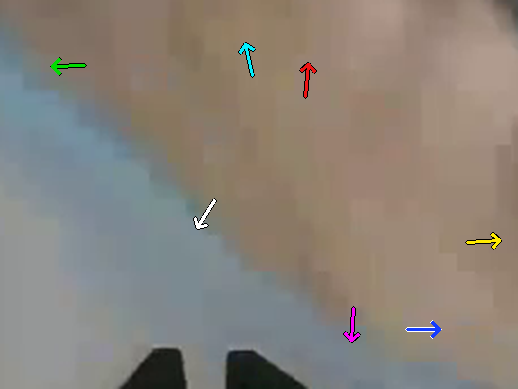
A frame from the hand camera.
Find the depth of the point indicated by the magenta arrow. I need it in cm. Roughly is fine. around 21 cm
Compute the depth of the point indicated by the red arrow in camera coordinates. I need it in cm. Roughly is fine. around 31 cm
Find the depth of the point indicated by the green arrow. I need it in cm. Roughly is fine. around 26 cm
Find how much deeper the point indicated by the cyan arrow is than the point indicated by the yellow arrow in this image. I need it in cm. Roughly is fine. around 5 cm
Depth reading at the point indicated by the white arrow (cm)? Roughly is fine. around 22 cm
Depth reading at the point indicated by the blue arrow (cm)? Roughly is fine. around 22 cm
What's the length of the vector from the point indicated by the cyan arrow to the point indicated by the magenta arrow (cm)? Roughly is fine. around 15 cm
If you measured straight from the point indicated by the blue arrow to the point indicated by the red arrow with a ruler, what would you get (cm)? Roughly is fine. around 13 cm
